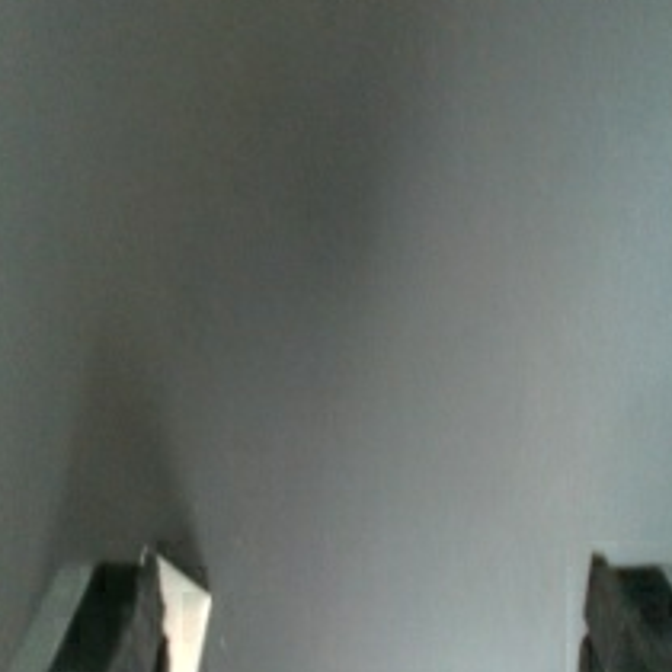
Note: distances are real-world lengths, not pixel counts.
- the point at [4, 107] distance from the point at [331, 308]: 9 cm.
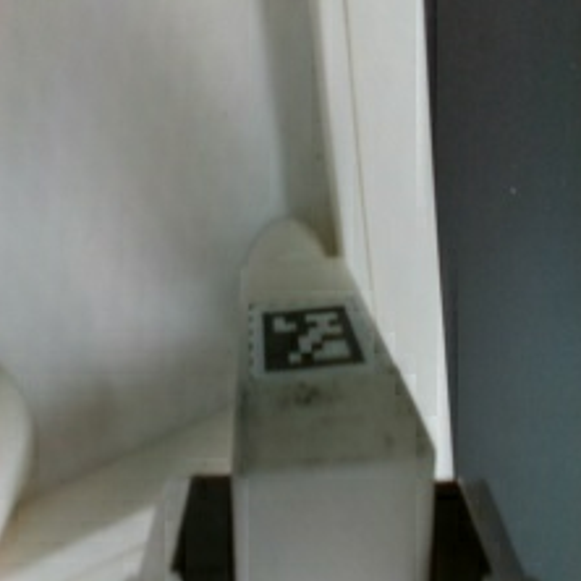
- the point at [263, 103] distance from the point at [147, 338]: 6 cm.
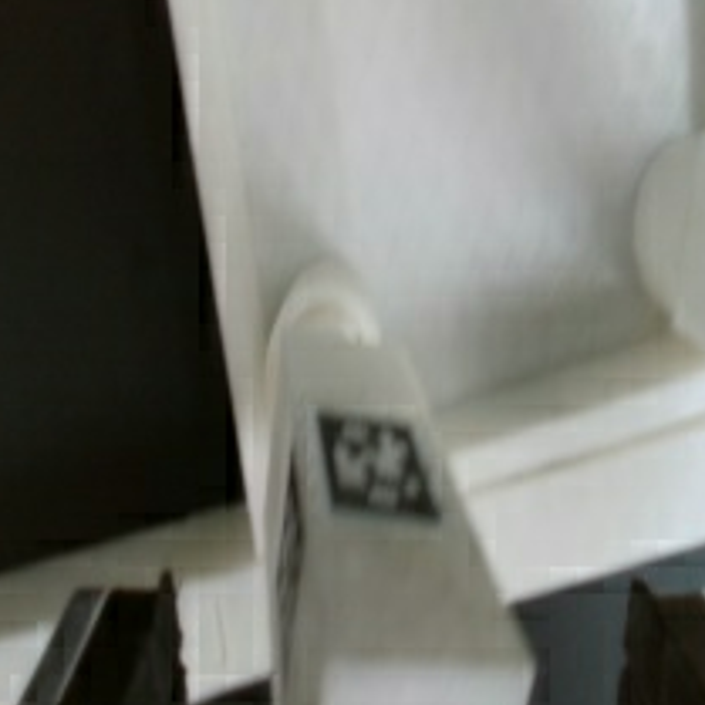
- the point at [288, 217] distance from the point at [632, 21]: 11 cm.
